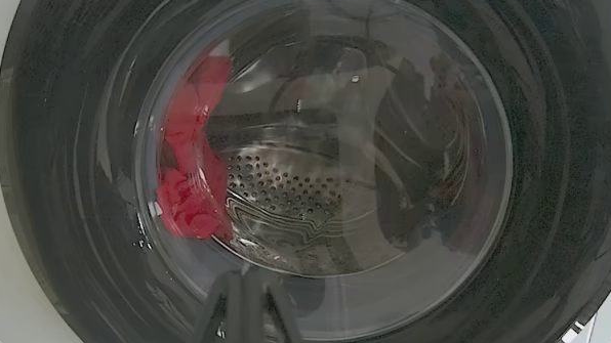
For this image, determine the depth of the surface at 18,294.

43.4 centimetres.

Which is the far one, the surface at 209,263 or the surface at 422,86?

The surface at 209,263.

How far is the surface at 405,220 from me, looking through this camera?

42.9 centimetres.

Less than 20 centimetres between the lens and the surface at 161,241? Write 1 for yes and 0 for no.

0

